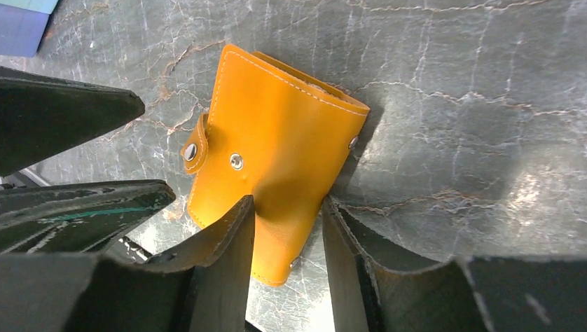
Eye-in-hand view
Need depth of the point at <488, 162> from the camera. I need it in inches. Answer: Around 4.5 in.
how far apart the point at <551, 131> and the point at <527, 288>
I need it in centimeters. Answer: They're about 9.7 cm apart.
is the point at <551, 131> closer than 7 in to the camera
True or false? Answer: true
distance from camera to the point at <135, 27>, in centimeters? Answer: That's 21.9 cm.
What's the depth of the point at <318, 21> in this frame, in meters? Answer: 0.142 m.
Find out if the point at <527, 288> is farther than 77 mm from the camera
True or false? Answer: false
